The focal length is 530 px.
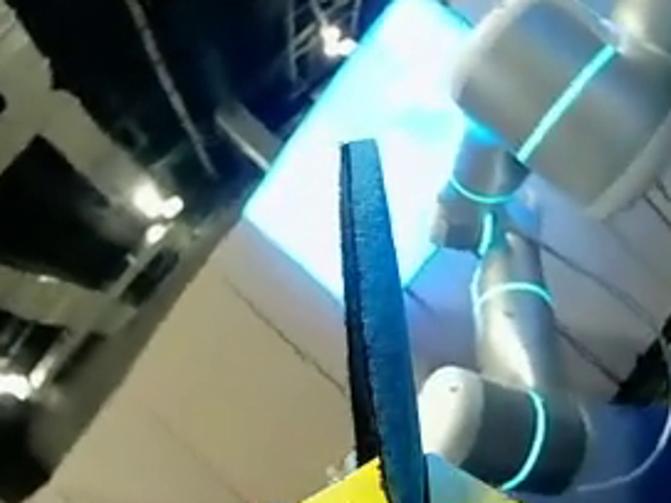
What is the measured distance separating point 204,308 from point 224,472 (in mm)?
762

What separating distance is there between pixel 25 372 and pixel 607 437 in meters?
7.079

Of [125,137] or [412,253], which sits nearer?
[412,253]

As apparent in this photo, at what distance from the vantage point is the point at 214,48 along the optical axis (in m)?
5.170

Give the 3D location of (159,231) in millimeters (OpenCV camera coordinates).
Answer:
(-2240, -248, 6396)

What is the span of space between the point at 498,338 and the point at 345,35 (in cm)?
623.5

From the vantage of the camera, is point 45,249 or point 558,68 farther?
point 45,249

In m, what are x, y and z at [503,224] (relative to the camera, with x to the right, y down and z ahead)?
(0.211, -0.035, 0.635)

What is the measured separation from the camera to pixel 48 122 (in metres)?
4.244

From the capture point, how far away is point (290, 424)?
87.40 inches

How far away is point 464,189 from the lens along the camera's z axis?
617mm

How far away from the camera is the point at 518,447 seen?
0.426 m

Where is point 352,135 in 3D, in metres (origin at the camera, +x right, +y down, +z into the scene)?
(0.051, -0.379, 1.684)

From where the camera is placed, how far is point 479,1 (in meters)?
2.356

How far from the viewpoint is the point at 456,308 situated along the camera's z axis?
2.066m

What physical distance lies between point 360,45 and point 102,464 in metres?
2.273

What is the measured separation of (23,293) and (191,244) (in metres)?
2.292

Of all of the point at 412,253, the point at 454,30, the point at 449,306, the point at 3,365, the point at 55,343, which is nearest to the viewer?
the point at 454,30

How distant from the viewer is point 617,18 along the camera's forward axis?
38.4 centimetres

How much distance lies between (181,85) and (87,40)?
1.325 metres

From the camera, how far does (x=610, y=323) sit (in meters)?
2.144

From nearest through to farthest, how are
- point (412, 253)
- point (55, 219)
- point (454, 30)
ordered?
point (454, 30) → point (412, 253) → point (55, 219)

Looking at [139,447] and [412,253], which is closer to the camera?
[412,253]
